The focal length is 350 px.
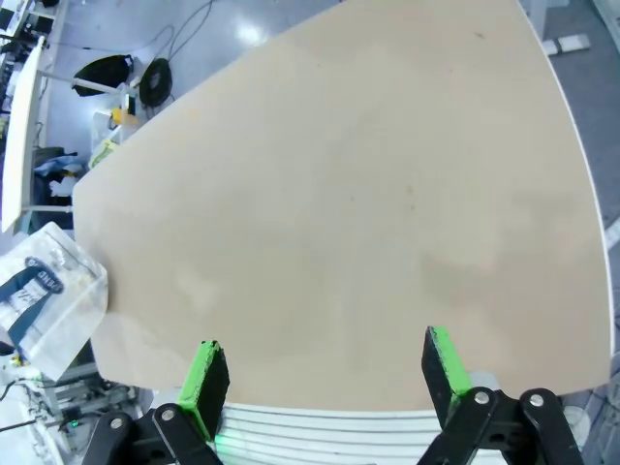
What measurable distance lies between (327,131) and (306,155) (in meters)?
0.04

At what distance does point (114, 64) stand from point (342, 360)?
113.38 inches

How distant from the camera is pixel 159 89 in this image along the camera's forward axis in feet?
7.03

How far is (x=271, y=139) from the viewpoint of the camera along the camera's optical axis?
491 mm

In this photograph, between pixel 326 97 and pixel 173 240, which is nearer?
pixel 326 97

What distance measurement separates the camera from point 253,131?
0.51 m

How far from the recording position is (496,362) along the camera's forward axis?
1.040ft

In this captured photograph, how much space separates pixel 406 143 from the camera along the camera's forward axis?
0.39 m

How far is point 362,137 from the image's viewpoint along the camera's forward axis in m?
0.42

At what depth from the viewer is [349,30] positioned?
42.5cm

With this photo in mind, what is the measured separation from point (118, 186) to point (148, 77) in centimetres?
193.6

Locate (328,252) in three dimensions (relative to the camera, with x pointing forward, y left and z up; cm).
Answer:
(43.9, -1.8, -1.6)

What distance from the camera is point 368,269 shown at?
1.338ft

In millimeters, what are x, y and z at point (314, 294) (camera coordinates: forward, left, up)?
(451, 1, -72)

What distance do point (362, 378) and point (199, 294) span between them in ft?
1.06

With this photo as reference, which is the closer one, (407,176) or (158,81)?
(407,176)

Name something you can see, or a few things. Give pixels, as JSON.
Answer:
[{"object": "bag", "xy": [43, 290]}]

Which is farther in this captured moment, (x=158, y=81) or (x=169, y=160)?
(x=158, y=81)
